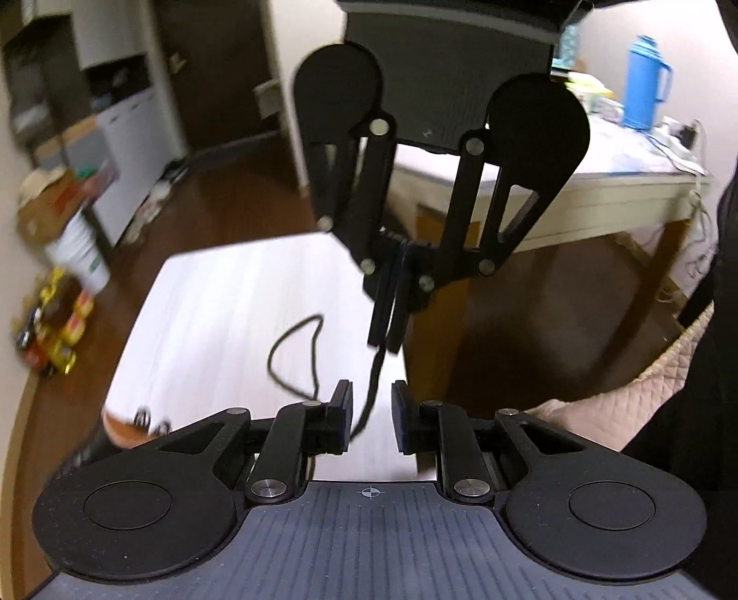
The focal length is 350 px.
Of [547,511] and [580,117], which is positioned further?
[580,117]

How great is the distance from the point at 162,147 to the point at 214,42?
3.408 feet

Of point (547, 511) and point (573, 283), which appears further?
point (573, 283)

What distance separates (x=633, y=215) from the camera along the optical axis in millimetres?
597

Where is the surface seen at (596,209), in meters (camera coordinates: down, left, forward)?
(-0.188, -0.438, 0.547)

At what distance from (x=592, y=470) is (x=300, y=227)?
178.8cm

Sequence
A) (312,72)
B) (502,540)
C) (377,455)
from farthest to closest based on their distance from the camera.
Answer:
(377,455) > (312,72) > (502,540)

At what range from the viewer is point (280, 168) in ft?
7.703

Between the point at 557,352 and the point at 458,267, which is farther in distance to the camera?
the point at 557,352

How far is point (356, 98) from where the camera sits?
0.111m

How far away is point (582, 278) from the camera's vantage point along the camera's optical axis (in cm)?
136.1

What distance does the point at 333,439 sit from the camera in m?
0.096

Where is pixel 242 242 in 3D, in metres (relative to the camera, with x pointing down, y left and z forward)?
(-0.336, 0.652, 1.700)

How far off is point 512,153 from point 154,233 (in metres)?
2.361

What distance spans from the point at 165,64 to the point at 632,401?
3644 mm

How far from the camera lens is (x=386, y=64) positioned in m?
0.102

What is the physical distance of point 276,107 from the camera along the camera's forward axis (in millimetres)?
2425

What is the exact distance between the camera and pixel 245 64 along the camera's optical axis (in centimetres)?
230.1

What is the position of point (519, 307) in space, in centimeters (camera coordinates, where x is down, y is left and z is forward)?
(-0.2, -59.0, 127.7)

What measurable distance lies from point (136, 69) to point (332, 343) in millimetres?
3212

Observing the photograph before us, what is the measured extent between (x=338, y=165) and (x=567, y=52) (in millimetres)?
2089

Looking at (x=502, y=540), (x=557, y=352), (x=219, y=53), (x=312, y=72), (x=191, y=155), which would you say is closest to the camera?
(x=502, y=540)

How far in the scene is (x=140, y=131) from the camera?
197.2 centimetres
